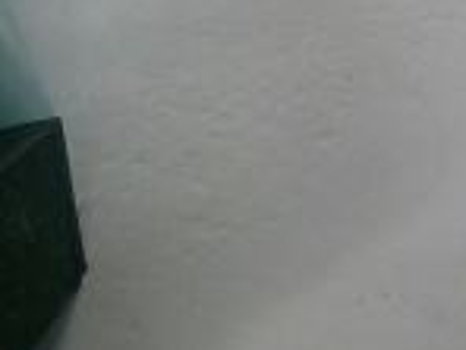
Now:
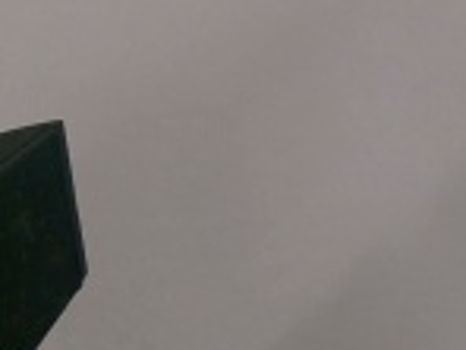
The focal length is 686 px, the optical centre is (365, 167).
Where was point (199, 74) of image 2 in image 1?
out of view
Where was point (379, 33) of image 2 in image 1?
out of view
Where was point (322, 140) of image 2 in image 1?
out of view
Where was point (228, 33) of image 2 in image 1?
out of view
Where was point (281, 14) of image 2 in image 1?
out of view
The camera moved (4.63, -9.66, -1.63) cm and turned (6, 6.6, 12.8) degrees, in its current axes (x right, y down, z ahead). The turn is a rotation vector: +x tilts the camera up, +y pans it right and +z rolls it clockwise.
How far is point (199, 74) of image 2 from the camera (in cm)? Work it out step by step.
Match in image 1: out of view, so can't triangulate
Estimated depth ~ 19.8 cm
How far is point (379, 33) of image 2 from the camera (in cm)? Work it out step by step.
Match in image 1: out of view, so can't triangulate
Estimated depth ~ 20.7 cm
